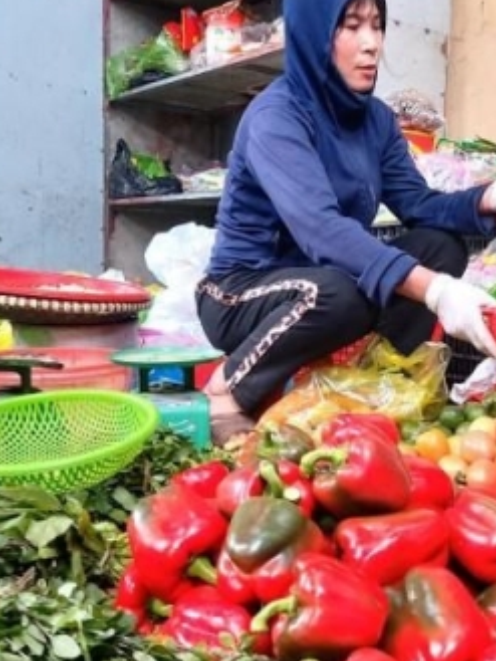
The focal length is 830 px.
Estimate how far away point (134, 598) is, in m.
1.22
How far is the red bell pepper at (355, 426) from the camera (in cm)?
133.6
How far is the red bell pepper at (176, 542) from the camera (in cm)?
120.6
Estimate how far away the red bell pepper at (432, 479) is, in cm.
133.1
